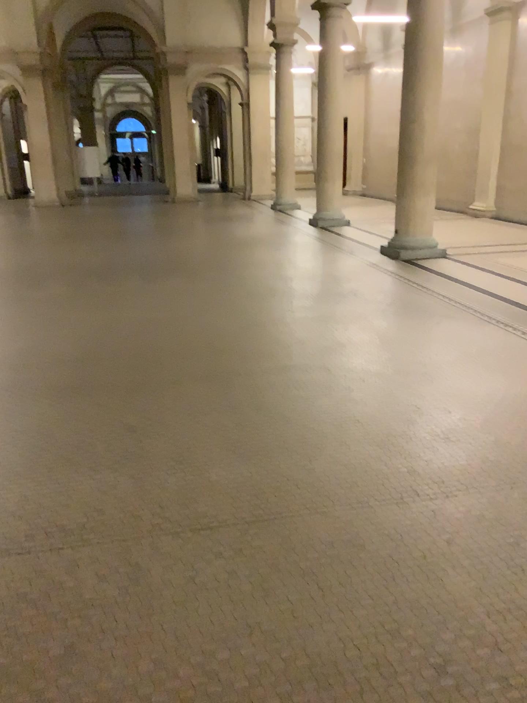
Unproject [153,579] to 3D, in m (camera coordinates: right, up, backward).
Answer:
(-0.39, -0.85, -2.11)

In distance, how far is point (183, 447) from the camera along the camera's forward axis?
10.1 feet

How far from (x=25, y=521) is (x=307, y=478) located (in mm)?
1259

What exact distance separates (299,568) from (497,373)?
2.44 meters

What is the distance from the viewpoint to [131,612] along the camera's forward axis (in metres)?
1.96

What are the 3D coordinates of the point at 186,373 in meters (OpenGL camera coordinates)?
(-0.53, -0.21, -4.11)

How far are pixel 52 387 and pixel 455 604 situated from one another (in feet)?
9.51

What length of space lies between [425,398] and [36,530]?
2336 millimetres

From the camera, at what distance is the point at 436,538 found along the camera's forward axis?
2309 mm

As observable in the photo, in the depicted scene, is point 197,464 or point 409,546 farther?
point 197,464

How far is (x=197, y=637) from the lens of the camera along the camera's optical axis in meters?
1.86

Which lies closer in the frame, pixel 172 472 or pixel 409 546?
pixel 409 546

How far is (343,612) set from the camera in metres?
1.95

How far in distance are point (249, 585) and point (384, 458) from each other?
110cm

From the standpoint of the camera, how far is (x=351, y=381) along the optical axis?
3891mm

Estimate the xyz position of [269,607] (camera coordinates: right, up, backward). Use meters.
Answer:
(0.02, -0.89, -1.98)

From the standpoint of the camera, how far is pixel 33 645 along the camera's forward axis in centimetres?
184

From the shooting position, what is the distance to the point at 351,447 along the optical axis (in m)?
3.03

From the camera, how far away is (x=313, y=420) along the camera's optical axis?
3.36 m

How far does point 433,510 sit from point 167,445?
140 centimetres
